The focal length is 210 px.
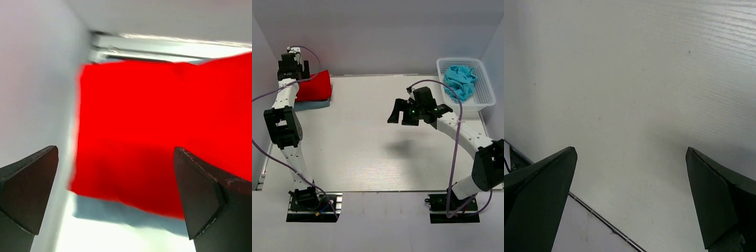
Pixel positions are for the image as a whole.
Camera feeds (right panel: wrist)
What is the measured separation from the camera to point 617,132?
13.67 inches

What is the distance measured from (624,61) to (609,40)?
0.044 meters

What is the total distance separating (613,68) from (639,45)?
0.057 metres

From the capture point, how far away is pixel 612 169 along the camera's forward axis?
374 millimetres

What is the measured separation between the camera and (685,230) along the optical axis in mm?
307

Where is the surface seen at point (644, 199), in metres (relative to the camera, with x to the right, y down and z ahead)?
(0.025, 0.123, 0.342)

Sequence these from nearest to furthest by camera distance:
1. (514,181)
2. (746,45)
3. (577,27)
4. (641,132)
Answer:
1. (514,181)
2. (746,45)
3. (641,132)
4. (577,27)

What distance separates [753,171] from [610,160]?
0.228 m

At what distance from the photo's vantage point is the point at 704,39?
9.34 inches

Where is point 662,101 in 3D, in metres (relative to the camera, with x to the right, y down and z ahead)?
(0.045, -0.035, 0.286)

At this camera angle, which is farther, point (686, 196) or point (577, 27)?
point (577, 27)

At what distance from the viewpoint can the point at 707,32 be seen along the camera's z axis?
23.4 centimetres

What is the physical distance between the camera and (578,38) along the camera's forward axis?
0.356m

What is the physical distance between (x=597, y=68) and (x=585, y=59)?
31mm

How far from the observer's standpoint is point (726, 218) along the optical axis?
0.081m

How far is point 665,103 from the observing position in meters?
0.283

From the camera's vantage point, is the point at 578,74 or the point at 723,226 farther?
the point at 578,74
